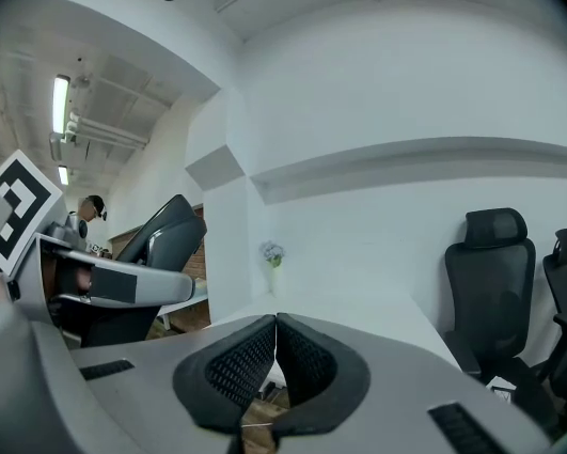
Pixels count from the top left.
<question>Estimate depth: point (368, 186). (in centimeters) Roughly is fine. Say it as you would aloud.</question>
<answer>seventy-nine centimetres</answer>
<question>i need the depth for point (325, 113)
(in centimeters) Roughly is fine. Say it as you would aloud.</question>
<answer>seventy-three centimetres</answer>
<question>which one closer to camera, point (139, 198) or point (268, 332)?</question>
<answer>point (268, 332)</answer>
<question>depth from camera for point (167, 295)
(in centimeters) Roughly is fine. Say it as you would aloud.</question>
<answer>ten centimetres</answer>
